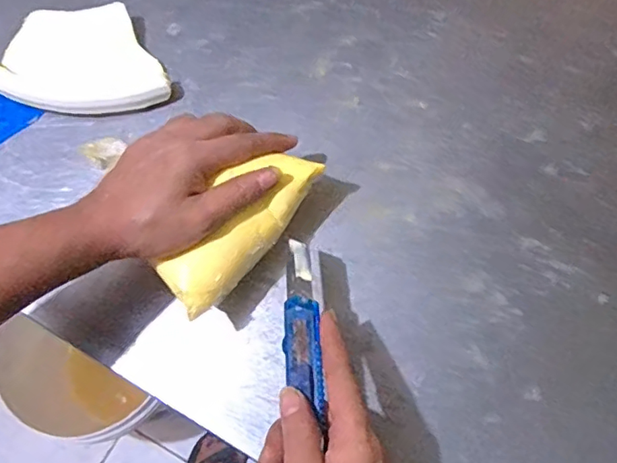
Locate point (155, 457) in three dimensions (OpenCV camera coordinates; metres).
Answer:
(-0.344, 0.511, 1.195)

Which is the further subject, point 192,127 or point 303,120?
point 303,120

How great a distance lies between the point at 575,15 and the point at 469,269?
0.253 m

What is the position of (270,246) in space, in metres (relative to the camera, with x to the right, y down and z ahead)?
(-0.026, 0.010, 0.376)

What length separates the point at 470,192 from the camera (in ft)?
1.335

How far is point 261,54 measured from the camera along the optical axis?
1.528 feet

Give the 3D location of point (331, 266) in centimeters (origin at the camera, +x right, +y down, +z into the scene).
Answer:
(1.8, 2.6, 39.9)

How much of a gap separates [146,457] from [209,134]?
1061mm

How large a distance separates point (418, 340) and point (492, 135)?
7.05 inches

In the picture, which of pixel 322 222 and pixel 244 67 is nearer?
pixel 322 222

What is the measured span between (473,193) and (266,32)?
0.760 ft

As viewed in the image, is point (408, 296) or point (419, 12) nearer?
point (408, 296)

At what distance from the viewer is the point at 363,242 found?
1.327 feet

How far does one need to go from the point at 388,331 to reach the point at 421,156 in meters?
0.142

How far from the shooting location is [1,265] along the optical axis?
29.5 centimetres

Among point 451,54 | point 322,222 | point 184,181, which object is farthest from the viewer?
point 451,54

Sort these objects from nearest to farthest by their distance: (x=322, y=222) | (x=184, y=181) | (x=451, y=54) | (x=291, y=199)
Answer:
1. (x=184, y=181)
2. (x=291, y=199)
3. (x=322, y=222)
4. (x=451, y=54)

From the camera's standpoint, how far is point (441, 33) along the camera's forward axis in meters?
0.462

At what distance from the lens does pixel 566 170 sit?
412 millimetres

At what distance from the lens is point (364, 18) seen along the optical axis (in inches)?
18.71

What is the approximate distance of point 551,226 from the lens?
1.295ft

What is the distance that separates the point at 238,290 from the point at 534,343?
0.217m

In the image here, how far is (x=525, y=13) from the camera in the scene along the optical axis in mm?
463
